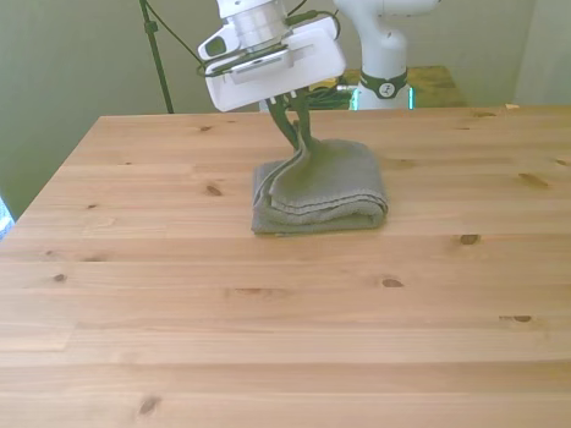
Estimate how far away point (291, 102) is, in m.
0.70
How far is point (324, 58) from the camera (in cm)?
66.8
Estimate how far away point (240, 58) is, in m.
0.67
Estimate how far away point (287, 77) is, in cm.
68.4
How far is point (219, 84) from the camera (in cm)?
69.9
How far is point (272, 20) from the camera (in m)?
0.64
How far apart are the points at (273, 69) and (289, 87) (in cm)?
3.4
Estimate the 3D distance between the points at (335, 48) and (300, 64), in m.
0.05
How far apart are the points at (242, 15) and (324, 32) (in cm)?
11.1
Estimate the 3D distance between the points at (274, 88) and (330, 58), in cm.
9.2
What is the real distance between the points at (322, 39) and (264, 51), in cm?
8.0
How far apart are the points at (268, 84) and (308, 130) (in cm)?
9.2
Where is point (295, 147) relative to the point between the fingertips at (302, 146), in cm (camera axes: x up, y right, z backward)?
-0.2, -1.1, 1.0
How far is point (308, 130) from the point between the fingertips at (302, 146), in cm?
3.1
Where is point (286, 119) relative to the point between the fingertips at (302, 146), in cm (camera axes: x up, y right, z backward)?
4.0, -2.4, 1.5
